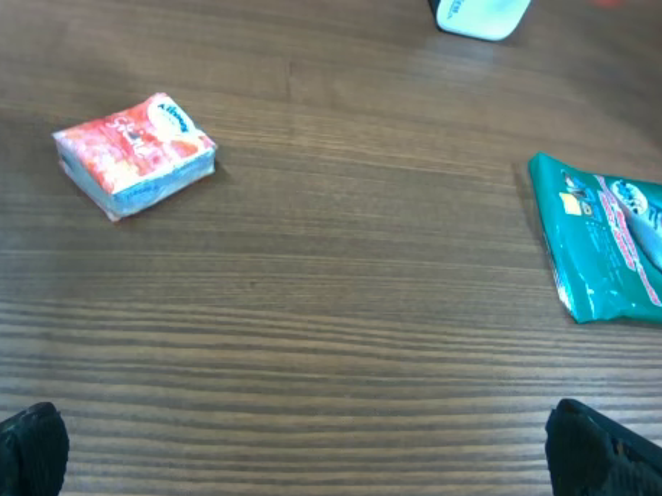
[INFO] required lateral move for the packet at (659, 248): right
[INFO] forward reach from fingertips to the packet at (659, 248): 249 millimeters
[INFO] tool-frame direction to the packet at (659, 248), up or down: down
